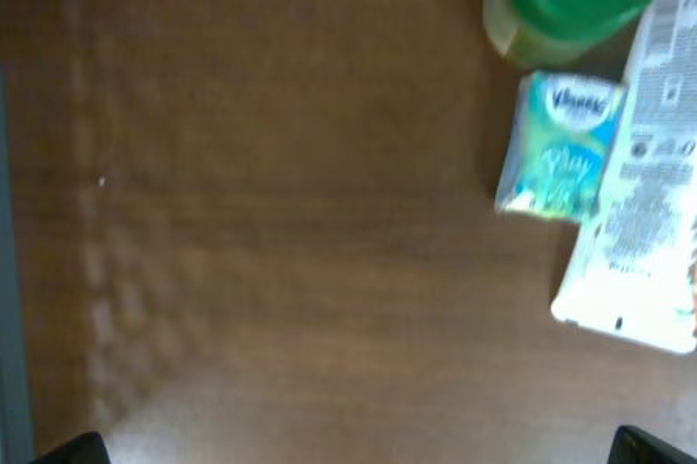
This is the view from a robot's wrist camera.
State which way the green packet must move sideways for it to be horizontally centred in the photo.
Answer:
left
Is the green packet under 22 mm across? Reply YES or NO.
Answer:
NO
